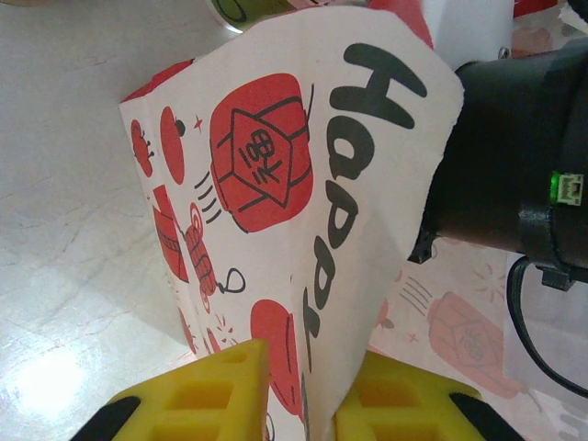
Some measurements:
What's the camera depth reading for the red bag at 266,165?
118 millimetres
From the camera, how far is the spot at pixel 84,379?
270 millimetres
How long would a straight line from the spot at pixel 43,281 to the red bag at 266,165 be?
210 millimetres
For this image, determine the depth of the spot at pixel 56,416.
263 millimetres
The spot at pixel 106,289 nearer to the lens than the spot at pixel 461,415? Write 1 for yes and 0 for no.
0
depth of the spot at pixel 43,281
242 millimetres
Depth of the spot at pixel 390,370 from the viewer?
72 millimetres
